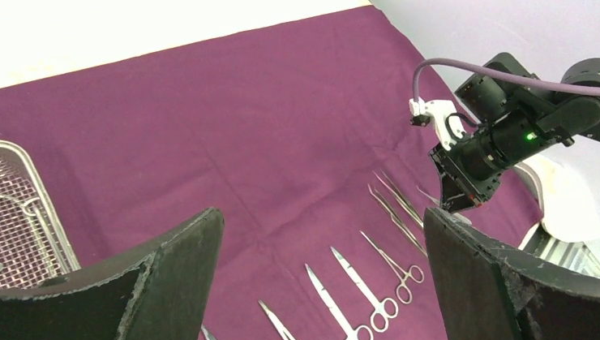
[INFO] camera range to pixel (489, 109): 40 centimetres
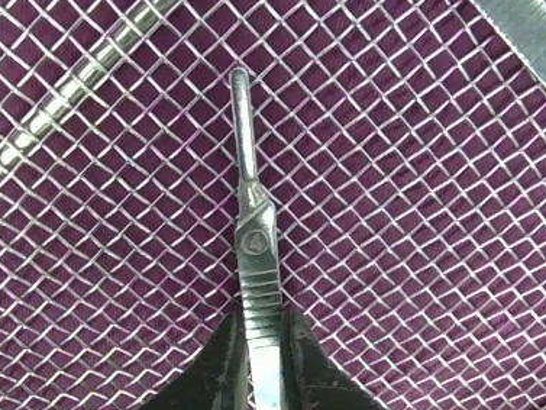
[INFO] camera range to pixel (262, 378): 14 centimetres
